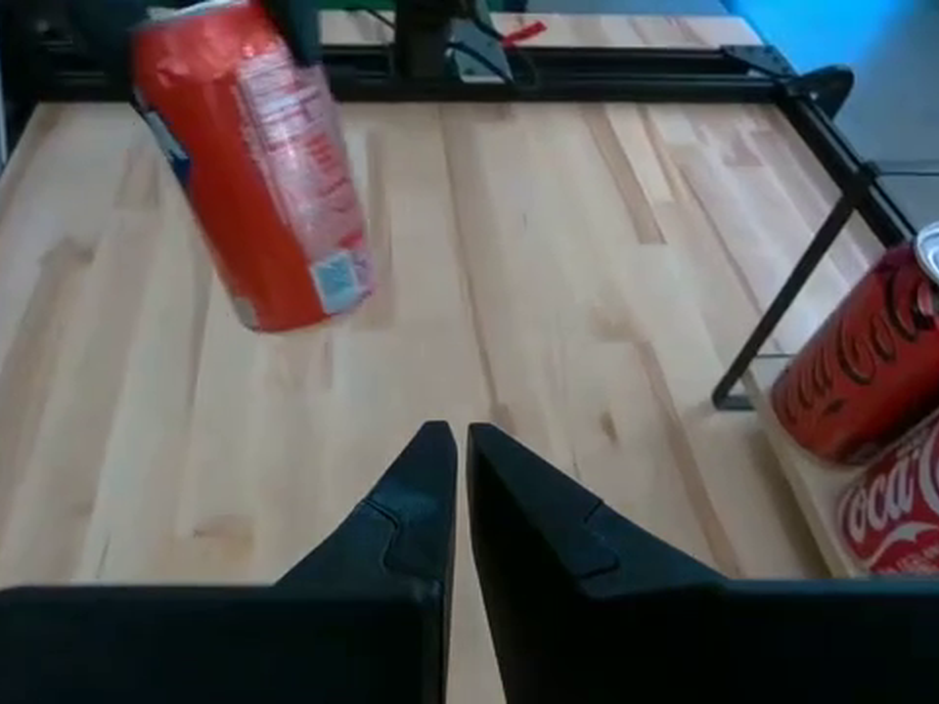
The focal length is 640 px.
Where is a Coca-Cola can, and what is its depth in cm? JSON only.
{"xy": [936, 315], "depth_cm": 25.6}
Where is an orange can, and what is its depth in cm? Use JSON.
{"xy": [235, 106], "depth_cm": 20.6}
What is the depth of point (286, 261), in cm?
23.4
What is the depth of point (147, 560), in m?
0.336
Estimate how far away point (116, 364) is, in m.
0.412
